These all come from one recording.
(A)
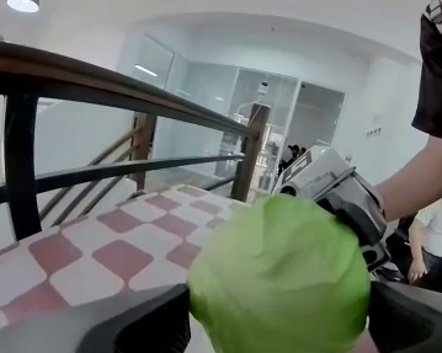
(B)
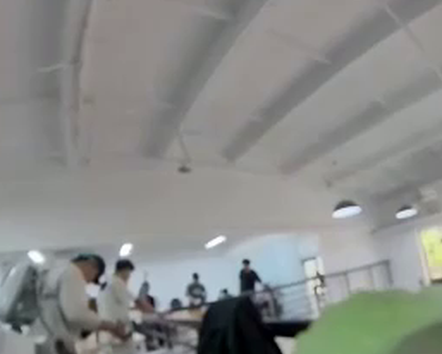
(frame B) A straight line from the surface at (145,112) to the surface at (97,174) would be 142.2 centimetres long.
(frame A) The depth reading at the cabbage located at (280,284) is 5.7 centimetres.
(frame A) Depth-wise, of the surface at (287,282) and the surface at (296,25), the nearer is the surface at (287,282).
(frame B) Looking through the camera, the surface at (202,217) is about 489.3 centimetres away.
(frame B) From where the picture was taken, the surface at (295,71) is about 357.6 centimetres away.
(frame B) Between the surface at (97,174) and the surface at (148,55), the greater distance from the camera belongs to the surface at (97,174).
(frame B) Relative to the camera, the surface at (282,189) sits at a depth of 565.9 centimetres.
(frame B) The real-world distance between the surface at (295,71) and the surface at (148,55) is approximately 188.3 centimetres.
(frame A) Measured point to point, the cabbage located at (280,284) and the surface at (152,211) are 41.4 centimetres apart.
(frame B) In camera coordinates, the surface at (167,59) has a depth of 318.0 centimetres.
